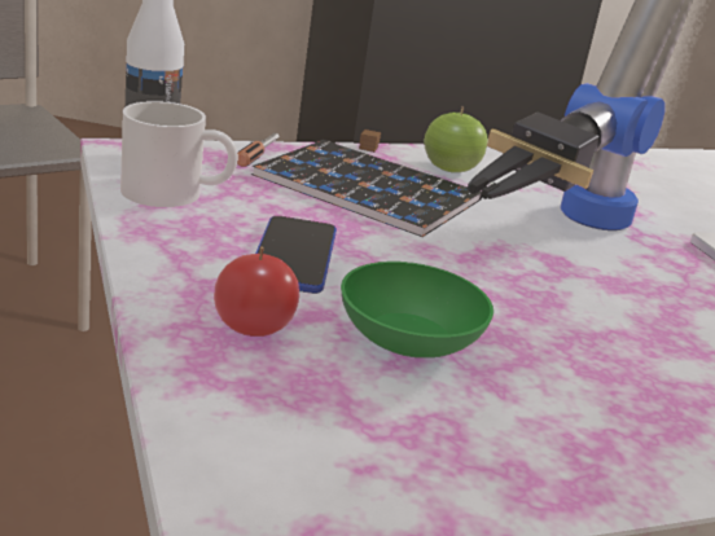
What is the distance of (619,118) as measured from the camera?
2.990 ft

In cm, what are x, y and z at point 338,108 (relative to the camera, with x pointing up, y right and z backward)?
(51.2, -6.0, -278.0)

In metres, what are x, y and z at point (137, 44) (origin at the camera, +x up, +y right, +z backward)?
(0.232, -0.228, -0.890)

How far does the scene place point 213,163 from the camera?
1.002 metres

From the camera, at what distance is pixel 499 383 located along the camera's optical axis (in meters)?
0.671

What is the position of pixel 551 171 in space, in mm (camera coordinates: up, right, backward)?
(88, 177, -804)

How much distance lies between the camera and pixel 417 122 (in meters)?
2.713

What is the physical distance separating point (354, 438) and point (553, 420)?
0.153 meters

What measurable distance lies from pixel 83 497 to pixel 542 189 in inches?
42.18

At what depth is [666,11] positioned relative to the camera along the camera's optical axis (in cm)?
91.4

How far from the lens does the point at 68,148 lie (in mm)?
1978

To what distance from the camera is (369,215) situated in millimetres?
924

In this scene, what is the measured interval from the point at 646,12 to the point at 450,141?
0.260m

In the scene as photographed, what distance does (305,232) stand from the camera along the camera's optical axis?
2.781 ft

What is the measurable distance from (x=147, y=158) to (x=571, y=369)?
44.4cm

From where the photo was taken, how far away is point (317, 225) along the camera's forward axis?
0.866 m

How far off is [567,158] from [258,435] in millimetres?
415
